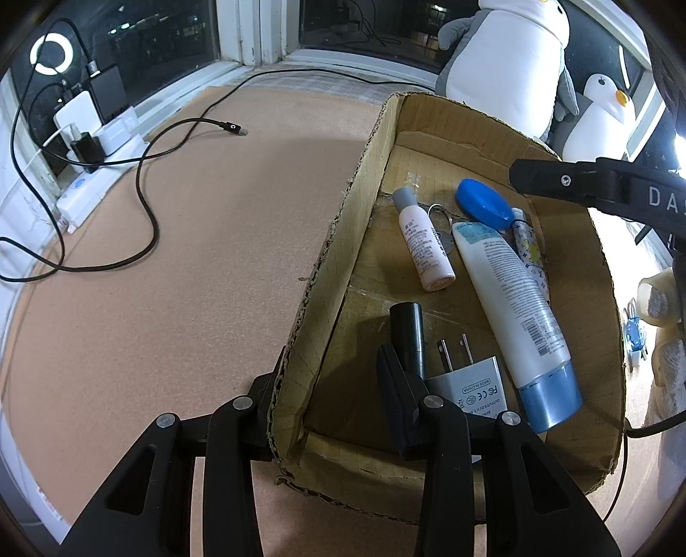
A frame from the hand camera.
Q: Which one is less deep in the scene, the patterned tube @ (532, 253) or the white charger plug @ (472, 386)?
A: The white charger plug
Q: Which of these two is further from the camera: the spot at (323, 432), the blue cap @ (484, 203)?
A: The blue cap @ (484, 203)
Q: what depth is the black cylinder @ (407, 330) at
A: 4.7 inches
Q: What is the depth value of the small pink bottle @ (422, 244)?
A: 5.6 inches
Q: Which object, the spot at (272, 150) or the spot at (130, 270), has more distance to the camera?
A: The spot at (272, 150)
Q: What's the camera depth reading for the spot at (355, 380)?
A: 4.8 inches
Q: For this image, determine the depth of the spot at (391, 211).
A: 6.9 inches
